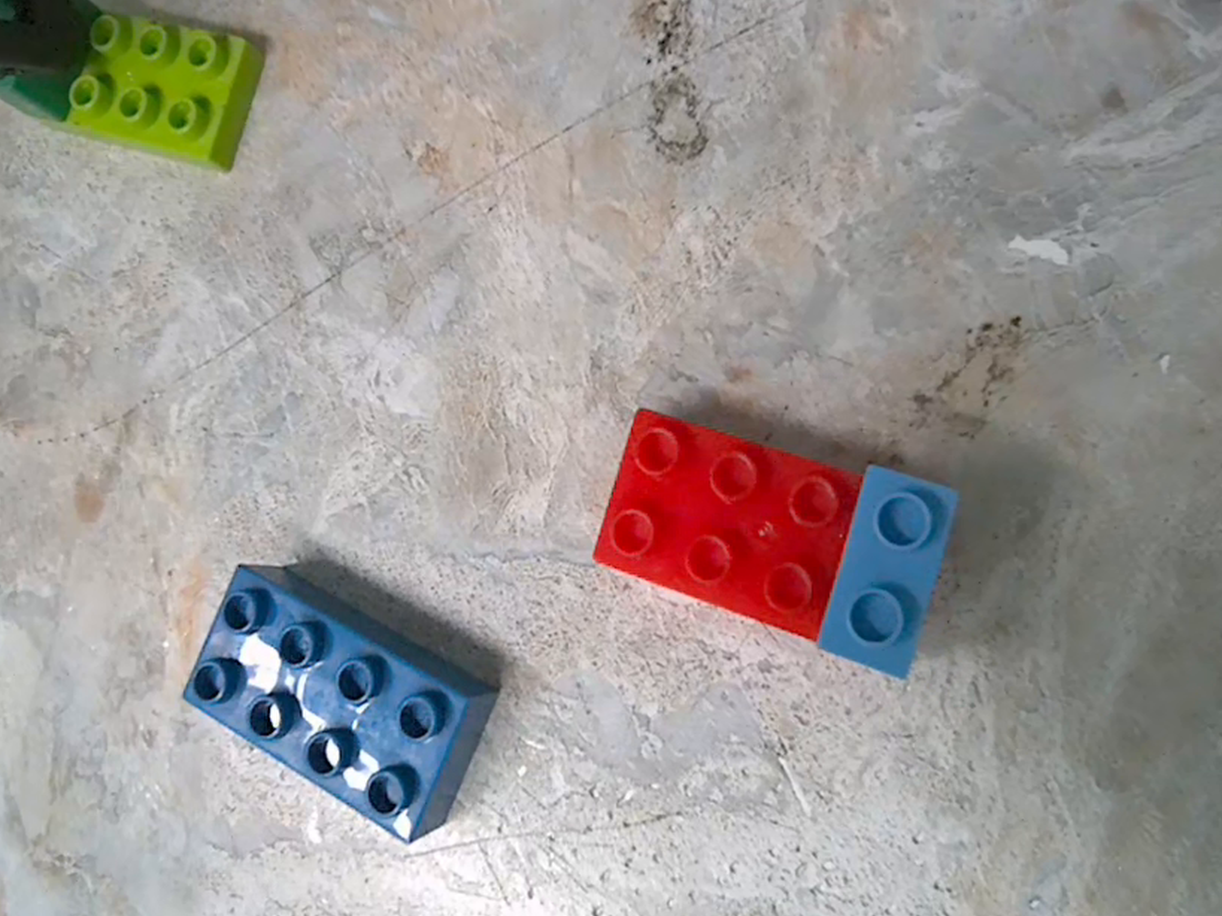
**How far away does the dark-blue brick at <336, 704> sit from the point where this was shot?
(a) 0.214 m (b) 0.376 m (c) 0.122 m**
a

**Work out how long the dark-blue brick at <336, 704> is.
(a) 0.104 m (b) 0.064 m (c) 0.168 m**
b

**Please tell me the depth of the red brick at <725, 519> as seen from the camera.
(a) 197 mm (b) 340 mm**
a

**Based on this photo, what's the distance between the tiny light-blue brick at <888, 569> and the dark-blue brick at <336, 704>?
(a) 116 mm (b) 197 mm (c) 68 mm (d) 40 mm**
a

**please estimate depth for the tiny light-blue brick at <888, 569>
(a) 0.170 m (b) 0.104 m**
a

